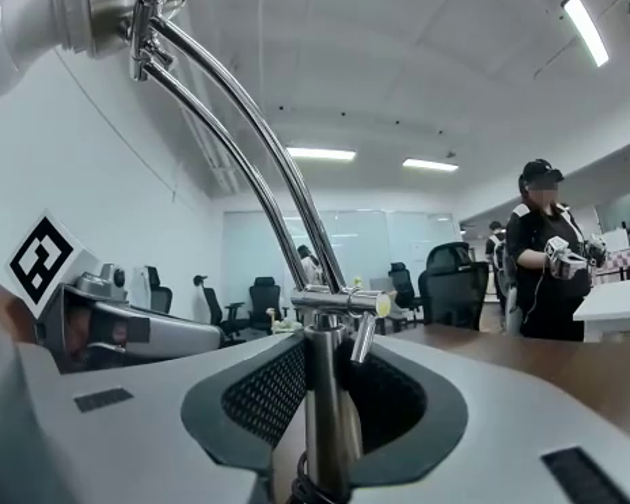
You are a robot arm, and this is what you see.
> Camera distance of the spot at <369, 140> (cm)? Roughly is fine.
about 348 centimeters
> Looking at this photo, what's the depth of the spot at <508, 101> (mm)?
about 2020 millimeters
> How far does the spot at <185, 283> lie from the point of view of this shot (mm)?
about 2511 millimeters
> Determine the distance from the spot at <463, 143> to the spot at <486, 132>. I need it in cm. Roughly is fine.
about 55 centimeters
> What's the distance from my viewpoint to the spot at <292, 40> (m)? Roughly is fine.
about 1.65 meters
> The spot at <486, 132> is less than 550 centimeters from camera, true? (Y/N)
Y
